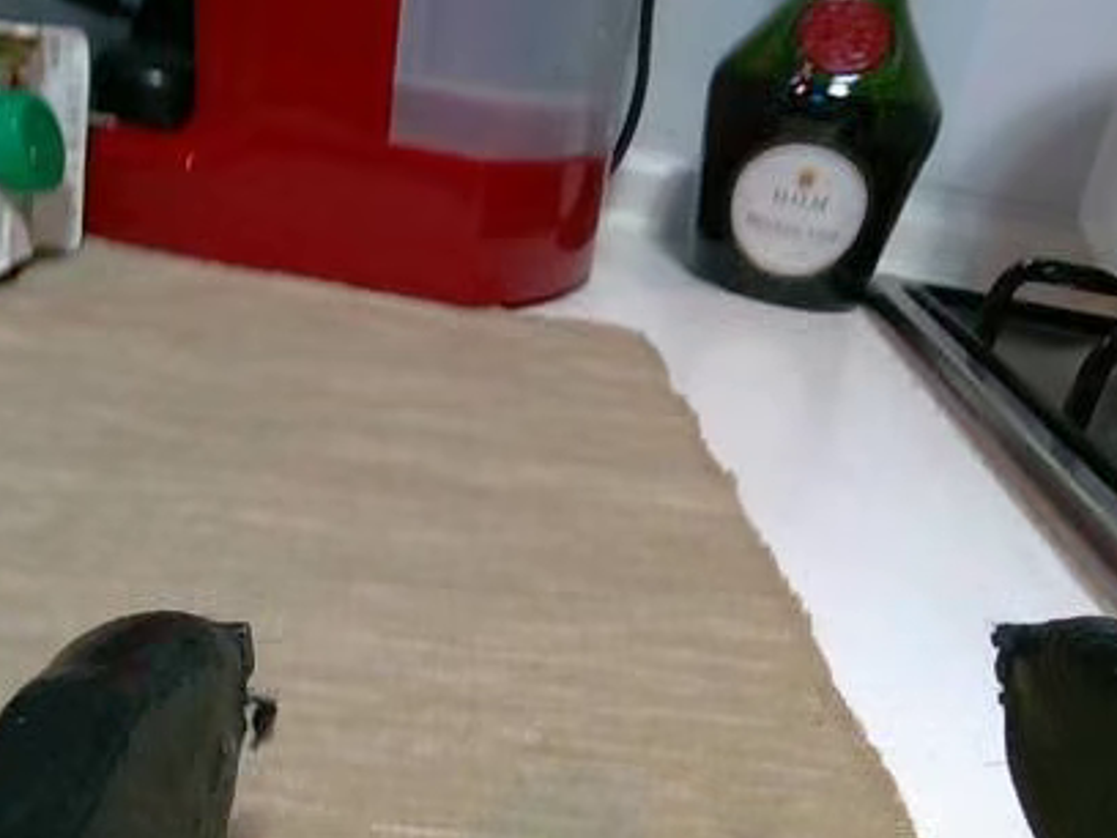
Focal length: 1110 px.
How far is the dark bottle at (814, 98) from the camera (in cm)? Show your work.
Actual size ≈ 9.7 cm
Opposite edges: (709, 88), (938, 111)
Size in pixels = √((938 - 709)² + (111 - 88)²) = 230 px
Distance = focal length · actual size / size in pixels = 1110 · 9.7 / 230 = 46.8 cm
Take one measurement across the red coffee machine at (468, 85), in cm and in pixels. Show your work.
Actual size ≈ 15.3 cm
Opposite edges: (197, 39), (618, 111)
Size in pixels = √((618 - 197)² + (111 - 39)²) = 427 px
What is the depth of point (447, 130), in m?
0.366
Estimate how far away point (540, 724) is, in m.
0.180
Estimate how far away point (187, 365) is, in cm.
29.5
